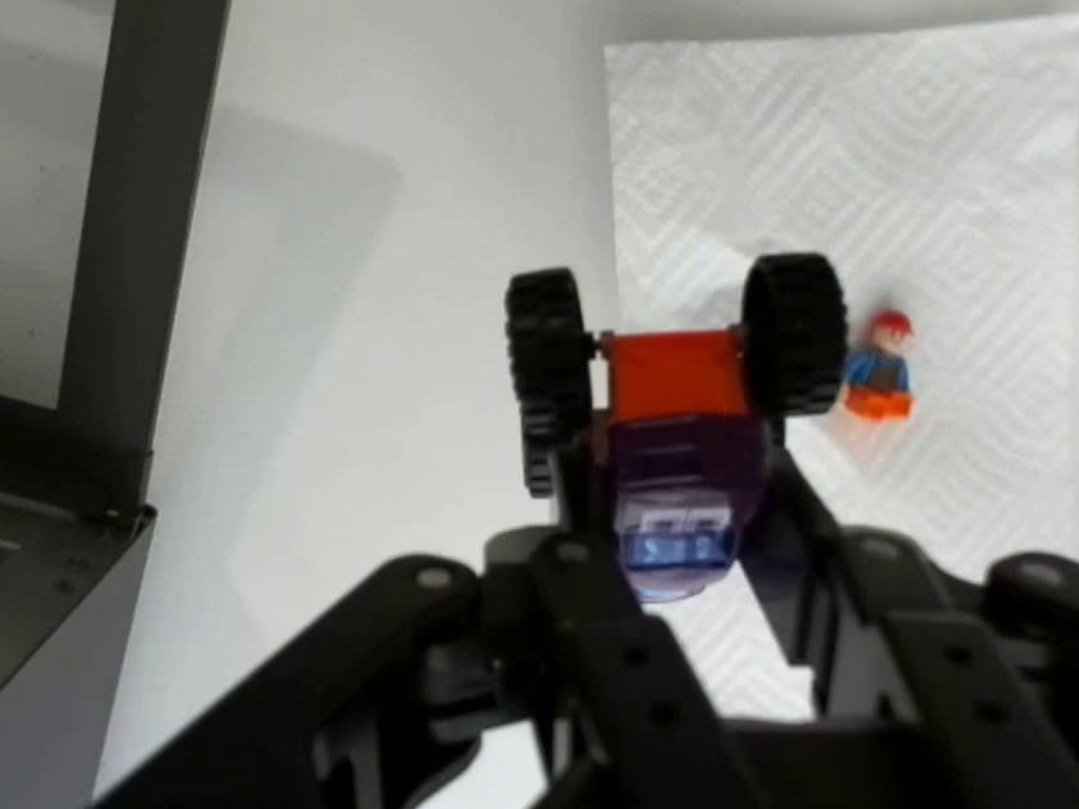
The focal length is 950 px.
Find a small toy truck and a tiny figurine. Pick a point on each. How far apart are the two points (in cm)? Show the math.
Small toy truck: pixel (670, 449), depth: about 14.9 cm
Tiny figurine: pixel (877, 369), depth: about 30.6 cm
Offset in the image plane: about 9.6 cm
Depth offset = 30.6 - 14.9 = 15.7 cm
Distance = sqrt(offset in the image plane^2 + depth offset^2) = sqrt(9.6^2 + 15.7^2) = 18.4 cm
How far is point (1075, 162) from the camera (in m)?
0.306
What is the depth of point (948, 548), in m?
0.327
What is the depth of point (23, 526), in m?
0.276
